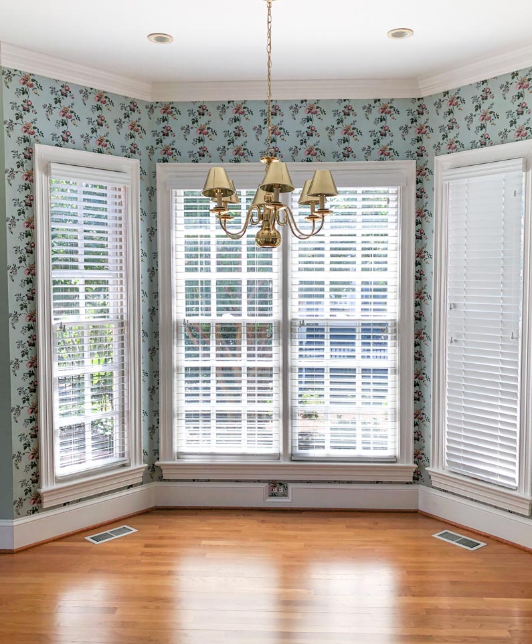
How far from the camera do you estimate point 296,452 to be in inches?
166

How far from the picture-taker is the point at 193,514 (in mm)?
4196

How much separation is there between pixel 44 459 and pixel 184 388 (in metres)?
1.04

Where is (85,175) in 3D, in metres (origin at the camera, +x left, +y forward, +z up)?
(1.18, 3.77, 0.96)

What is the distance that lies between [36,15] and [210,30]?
0.91m

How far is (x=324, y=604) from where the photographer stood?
297 cm

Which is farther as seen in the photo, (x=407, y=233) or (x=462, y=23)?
(x=407, y=233)

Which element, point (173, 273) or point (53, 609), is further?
point (173, 273)

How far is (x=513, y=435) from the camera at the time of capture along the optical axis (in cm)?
359

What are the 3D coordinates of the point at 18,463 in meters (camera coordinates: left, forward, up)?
(1.54, 3.61, -0.88)

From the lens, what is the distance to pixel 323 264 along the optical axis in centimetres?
411

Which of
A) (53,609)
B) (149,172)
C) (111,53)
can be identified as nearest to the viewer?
(53,609)

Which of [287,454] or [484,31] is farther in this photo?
[287,454]

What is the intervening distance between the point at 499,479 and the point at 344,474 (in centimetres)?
105

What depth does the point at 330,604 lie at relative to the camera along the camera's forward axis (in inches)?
117

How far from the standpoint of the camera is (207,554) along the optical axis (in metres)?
3.53

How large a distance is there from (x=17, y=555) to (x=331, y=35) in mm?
3620

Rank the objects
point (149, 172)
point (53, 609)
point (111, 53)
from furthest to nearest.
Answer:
point (149, 172) > point (111, 53) > point (53, 609)

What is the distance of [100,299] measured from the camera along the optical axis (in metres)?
3.93

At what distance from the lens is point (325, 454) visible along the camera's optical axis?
165 inches

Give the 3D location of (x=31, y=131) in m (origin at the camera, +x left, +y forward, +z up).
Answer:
(1.46, 3.58, 1.18)

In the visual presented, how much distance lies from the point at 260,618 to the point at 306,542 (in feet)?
2.99

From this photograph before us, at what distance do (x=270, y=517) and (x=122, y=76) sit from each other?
324 centimetres
